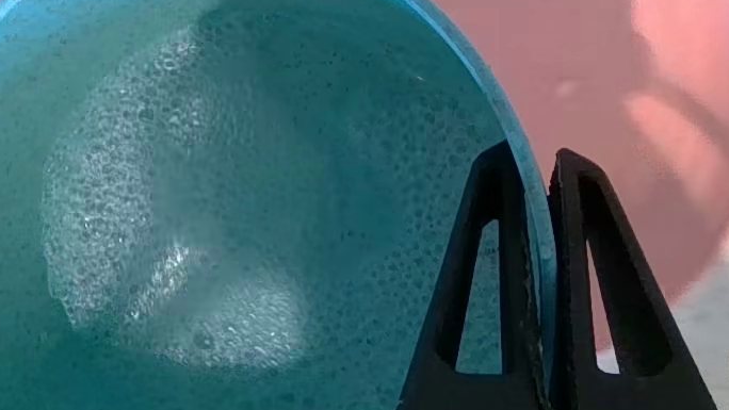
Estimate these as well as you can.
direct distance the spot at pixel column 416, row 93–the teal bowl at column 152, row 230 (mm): 83
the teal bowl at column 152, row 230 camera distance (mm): 198
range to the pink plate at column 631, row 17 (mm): 225
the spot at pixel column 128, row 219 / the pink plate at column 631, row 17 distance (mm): 171
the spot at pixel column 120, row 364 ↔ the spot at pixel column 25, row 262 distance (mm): 35
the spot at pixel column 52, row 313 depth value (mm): 190
